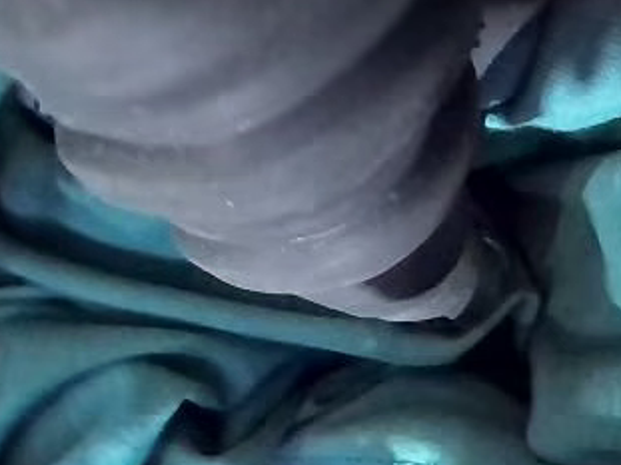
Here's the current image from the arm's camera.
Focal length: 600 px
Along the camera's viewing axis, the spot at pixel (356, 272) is 0.075 m out.
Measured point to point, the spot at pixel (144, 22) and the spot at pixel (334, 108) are 0.017 m apart.
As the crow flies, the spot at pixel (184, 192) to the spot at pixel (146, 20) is 0.018 m.
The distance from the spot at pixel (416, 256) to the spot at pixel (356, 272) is 0.010 m.
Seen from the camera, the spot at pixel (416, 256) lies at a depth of 0.081 m.
